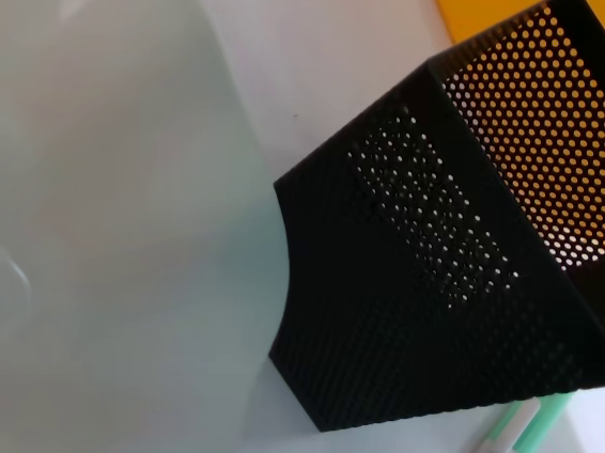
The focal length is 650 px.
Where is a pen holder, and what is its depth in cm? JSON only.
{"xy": [481, 262], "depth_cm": 13.2}
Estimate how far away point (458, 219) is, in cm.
13.1
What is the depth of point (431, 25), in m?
0.312
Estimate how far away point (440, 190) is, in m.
0.131
